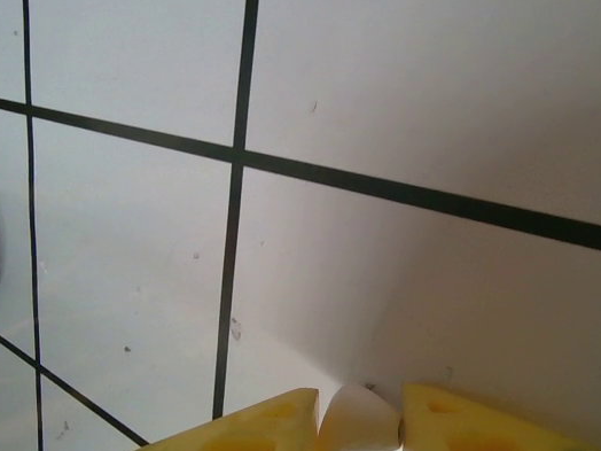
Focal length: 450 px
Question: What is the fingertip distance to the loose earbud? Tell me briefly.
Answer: 0.3cm from the fingertips.

